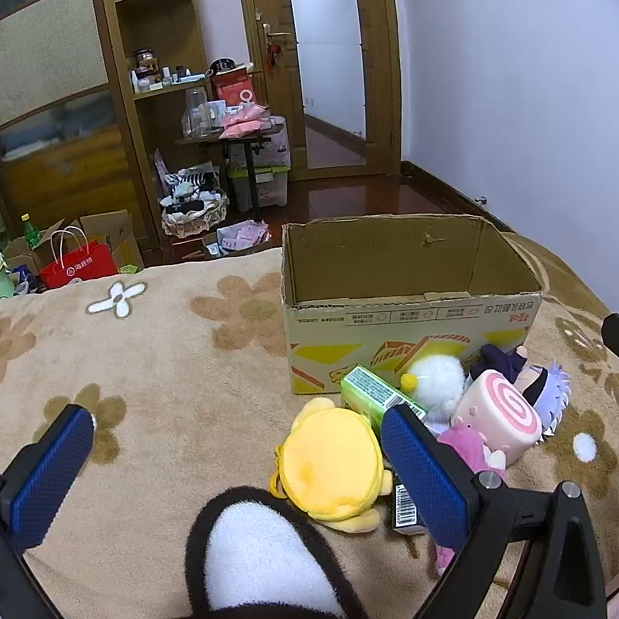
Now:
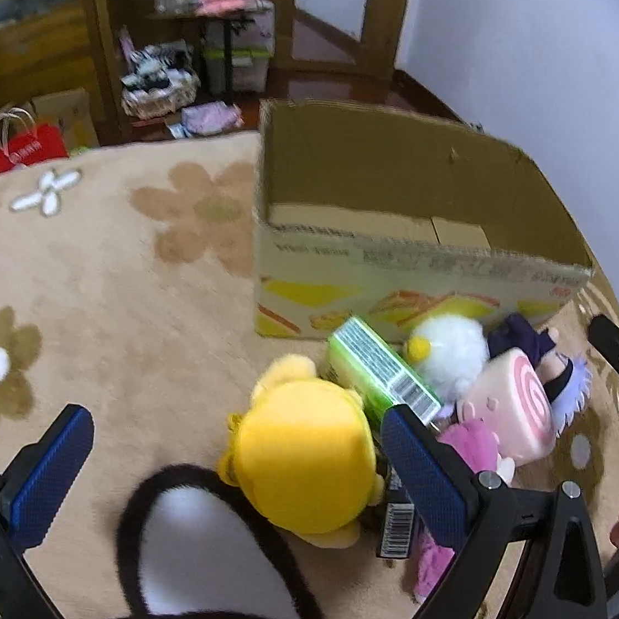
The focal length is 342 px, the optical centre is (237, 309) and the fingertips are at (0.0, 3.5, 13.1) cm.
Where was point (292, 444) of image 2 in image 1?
[319, 454]
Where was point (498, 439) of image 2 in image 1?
[484, 437]
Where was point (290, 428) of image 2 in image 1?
[317, 443]
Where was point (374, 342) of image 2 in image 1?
[373, 379]
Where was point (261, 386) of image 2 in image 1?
[296, 421]
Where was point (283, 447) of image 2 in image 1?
[312, 457]
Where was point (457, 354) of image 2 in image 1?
[439, 381]
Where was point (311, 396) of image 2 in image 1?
[331, 419]
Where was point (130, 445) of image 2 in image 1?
[200, 475]
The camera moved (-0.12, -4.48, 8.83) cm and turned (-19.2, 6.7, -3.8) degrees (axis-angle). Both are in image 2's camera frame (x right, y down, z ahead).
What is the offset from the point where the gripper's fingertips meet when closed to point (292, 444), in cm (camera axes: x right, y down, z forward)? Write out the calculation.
Same point in image 1: (319, 454)
Lens distortion: large, but it has little effect on this depth
Corrected for the turn = (319, 454) rotated by (19.2, -6.7, 3.8) degrees = (267, 333)
Disparity in y = 333 - 444 = -111 px
Pixels from centre = 333 - 309 = 24 px
Depth = (focal length * move down - pixels from centre * move ahead) / disparity = (342 * (-4.48) - 24 * 8.83) / (-111) = (-1532.16 - 211.92) / (-111) = -1744.08 / (-111) = 15.7 cm
Right of the camera ~ 2.7 cm
Down from the camera ~ 6.6 cm
Offset = (right, down, depth) - fingertips = (2.7, 6.6, 15.7) - (0.0, 3.5, 13.1) = (2.7, 3.1, 2.6) cm
Would the fingertips close on that exact spot? no
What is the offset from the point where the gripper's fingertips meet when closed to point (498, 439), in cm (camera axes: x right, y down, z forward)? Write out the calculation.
Same point in image 1: (484, 437)
Lens distortion: large, but it has little effect on this depth
Corrected for the turn = (484, 437) rotated by (19.2, -6.7, 3.8) degrees = (410, 325)
Disparity in y = 325 - 439 = -114 px
Pixels from centre = 325 - 309 = 16 px
Depth = (focal length * move down - pixels from centre * move ahead) / disparity = (342 * (-4.48) - 16 * 8.83) / (-114) = (-1532.16 - 141.28) / (-114) = -1673.44 / (-114) = 14.7 cm
Right of the camera ~ 15.4 cm
Down from the camera ~ 7.8 cm
Offset = (right, down, depth) - fingertips = (15.4, 7.8, 14.7) - (0.0, 3.5, 13.1) = (15.4, 4.3, 1.6) cm
Would the fingertips close on that exact spot? no
